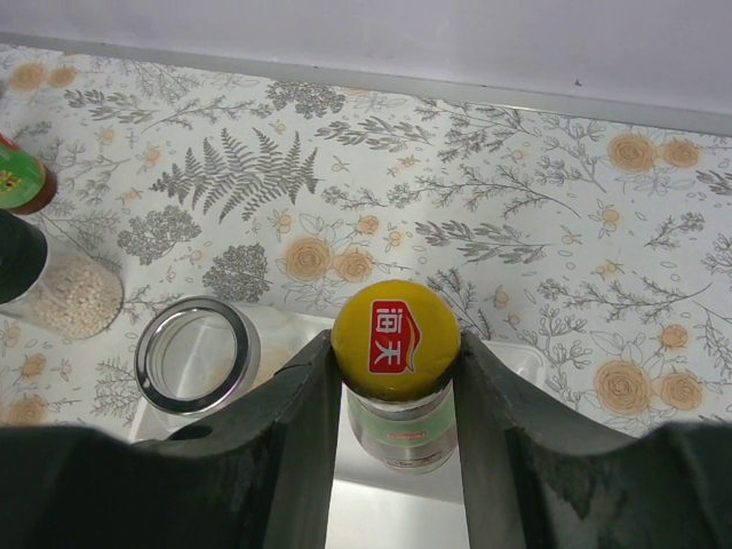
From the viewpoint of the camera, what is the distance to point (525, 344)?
362 millimetres

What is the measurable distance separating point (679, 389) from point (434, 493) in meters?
0.189

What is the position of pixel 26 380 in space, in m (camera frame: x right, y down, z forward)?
(-0.272, 0.085, 0.413)

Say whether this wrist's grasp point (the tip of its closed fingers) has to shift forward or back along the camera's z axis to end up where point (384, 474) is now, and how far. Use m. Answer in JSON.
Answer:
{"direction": "forward", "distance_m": 0.192}

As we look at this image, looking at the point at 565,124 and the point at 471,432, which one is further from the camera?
the point at 565,124

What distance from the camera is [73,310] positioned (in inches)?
15.23

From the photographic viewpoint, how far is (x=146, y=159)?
1.579ft

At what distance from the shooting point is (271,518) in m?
0.067

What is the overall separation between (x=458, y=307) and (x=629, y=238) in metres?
0.149

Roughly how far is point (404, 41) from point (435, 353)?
1.332 feet

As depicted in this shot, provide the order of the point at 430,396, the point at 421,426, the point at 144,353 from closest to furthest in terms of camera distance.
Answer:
1. the point at 430,396
2. the point at 421,426
3. the point at 144,353

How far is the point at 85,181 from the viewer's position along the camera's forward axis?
482mm

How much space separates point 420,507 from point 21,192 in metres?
0.425

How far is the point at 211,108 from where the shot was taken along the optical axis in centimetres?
49.5

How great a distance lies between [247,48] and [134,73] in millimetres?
121

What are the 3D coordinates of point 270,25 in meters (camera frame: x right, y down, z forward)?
(-0.090, -0.236, 0.478)

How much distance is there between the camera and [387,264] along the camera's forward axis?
0.404m

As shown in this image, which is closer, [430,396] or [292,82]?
[430,396]

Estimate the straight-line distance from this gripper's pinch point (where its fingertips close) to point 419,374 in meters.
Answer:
0.031

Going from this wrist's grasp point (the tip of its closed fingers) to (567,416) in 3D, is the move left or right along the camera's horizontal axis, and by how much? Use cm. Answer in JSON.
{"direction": "right", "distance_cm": 2.4}

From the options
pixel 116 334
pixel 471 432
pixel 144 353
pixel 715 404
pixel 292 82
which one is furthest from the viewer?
pixel 292 82

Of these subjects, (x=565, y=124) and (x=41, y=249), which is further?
(x=565, y=124)

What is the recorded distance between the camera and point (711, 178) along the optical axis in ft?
1.277

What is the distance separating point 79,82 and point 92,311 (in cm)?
27.8

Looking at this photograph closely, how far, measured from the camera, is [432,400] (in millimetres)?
132

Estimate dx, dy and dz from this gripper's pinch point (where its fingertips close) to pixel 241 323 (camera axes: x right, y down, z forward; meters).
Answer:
(-0.080, 0.008, 0.138)

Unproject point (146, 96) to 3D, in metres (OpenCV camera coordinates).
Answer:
(-0.219, -0.179, 0.513)
